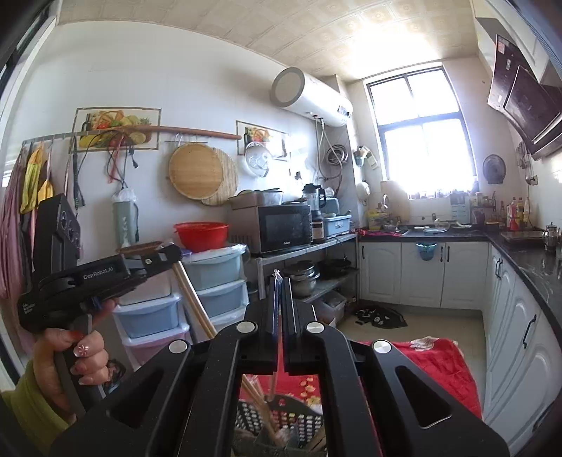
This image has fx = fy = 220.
Is point column 436, row 252 out past 1 meter from the camera?
=> yes
Give me the range from the camera to point column 324, row 265.
=> 1.92 meters from the camera.
Camera distance of point column 135, row 159?
=> It's roughly 0.98 meters from the lens.
Which is at less depth: point column 321, row 70 or point column 229, row 224?
=> Pretty sure it's point column 229, row 224.
the depth at point column 183, row 135?
=> Depth: 1.19 meters.
